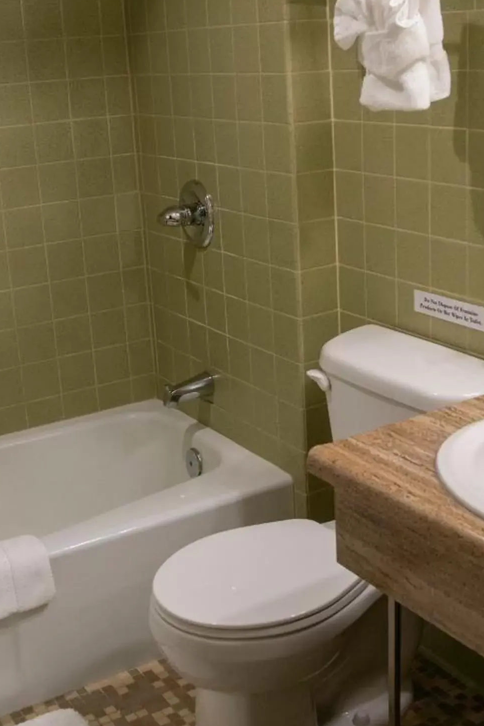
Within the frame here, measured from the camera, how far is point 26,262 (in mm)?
2919

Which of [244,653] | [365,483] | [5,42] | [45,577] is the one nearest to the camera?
[365,483]

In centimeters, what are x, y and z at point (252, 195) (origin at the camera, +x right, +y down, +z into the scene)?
(2, -40, 247)

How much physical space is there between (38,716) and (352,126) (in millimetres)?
1468

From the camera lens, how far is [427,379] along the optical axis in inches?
77.9

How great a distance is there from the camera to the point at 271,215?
2417mm

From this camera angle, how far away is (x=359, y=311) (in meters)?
2.40

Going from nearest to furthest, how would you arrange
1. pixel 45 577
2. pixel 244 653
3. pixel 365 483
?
pixel 365 483, pixel 244 653, pixel 45 577

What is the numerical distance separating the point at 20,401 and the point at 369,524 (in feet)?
5.50

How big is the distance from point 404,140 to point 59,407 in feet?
4.64

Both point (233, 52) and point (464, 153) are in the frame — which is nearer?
point (464, 153)

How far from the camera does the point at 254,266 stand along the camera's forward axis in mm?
2527

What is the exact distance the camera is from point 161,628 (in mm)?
1937

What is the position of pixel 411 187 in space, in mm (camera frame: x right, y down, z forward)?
(355, -369, 2154)

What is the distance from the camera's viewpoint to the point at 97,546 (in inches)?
92.1

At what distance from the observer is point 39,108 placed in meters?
2.83

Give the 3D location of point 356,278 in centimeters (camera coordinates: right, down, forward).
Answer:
(26, -20, 238)

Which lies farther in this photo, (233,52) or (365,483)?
(233,52)

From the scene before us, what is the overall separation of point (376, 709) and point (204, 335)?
1.11 metres

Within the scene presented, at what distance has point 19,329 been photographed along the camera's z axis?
2.95 m

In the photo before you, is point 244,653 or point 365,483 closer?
point 365,483

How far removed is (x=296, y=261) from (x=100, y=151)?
865 mm

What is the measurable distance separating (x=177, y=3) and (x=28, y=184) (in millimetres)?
655
